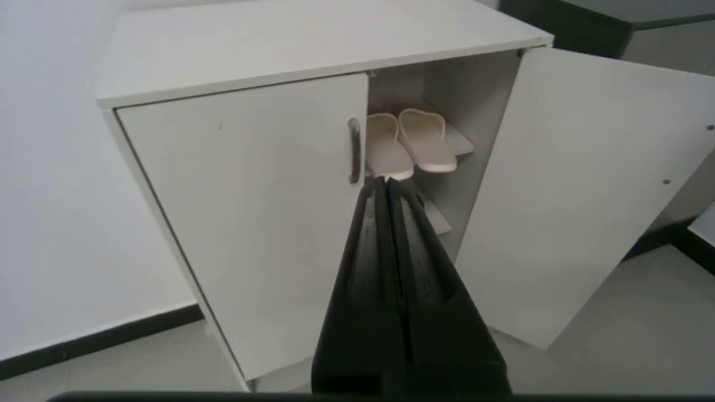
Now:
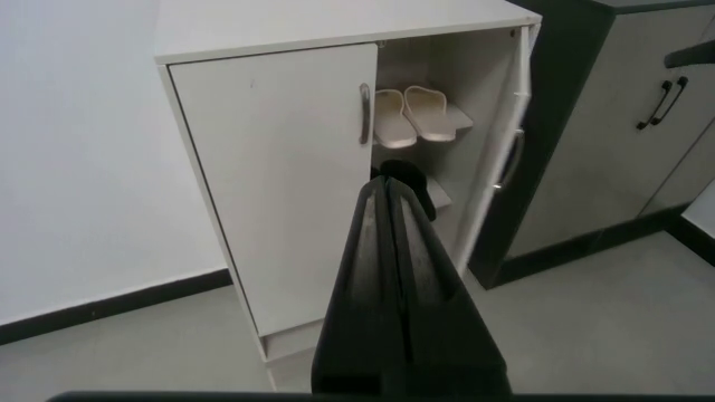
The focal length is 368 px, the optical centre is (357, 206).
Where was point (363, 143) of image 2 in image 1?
[354, 182]
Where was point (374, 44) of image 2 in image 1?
[364, 73]
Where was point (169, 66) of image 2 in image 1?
[116, 110]
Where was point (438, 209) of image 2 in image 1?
[437, 236]
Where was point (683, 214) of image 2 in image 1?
[689, 228]
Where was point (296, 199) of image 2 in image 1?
[279, 243]
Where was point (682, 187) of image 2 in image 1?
[689, 201]
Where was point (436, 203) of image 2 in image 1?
[434, 230]
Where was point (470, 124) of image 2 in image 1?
[472, 149]
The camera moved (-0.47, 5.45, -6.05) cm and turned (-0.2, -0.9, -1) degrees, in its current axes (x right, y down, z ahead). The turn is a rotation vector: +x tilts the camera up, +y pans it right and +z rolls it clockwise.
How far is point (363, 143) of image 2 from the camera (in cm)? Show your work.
Same point in image 1: (354, 182)
Lens distortion: small
Corrected for the turn = (354, 182) rotated by (0.2, 0.9, 1) degrees = (360, 181)
Parallax in y = 181 − 143 = 38 px
Pixels from centre = 181 − 206 = -25 px
Depth = (focal length × move down − pixels from centre × move ahead) / parallax = (368 × 5.45 − (-25) × (-6.05)) / 38 = (2005.6 − 151.25) / 38 = 1854.35 / 38 = 48.8 cm
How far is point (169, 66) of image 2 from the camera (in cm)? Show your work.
Same point in image 1: (116, 110)
Lens distortion: small
Corrected for the turn = (116, 110) rotated by (0.2, 0.9, 1) degrees = (126, 105)
Parallax in x = 126 − 169 = -43 px
Pixels from centre = 126 − 357 = -231 px
Depth = (focal length × move right − pixels from centre × move ahead) / parallax = (368 × (-0.47) − (-231) × (-6.05)) / (-43) = (-172.96 − 1397.55) / (-43) = -1570.51 / (-43) = 36.5 cm
